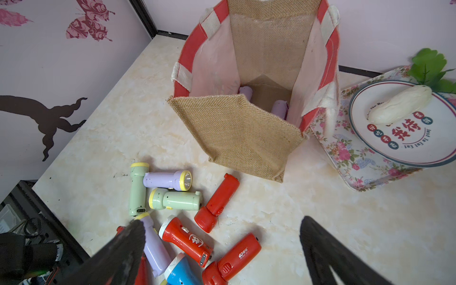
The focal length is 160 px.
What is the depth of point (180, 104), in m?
0.22
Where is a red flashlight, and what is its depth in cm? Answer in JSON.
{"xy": [206, 216], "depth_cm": 33.9}
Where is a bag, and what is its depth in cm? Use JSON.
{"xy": [266, 45], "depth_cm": 33.7}
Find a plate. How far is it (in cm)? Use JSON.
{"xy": [401, 139], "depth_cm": 34.9}
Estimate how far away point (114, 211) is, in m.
0.43
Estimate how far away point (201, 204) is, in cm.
37.9
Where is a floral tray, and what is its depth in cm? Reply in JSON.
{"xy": [366, 170], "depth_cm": 34.5}
